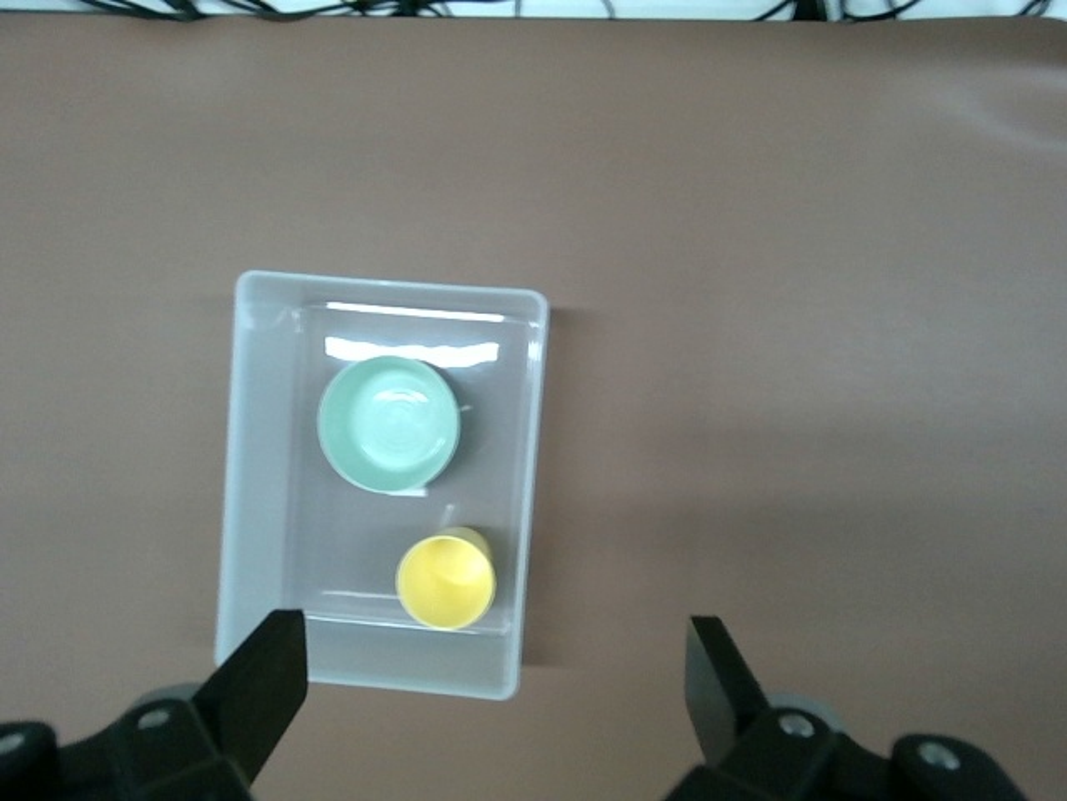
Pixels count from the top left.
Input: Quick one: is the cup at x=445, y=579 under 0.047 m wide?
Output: nope
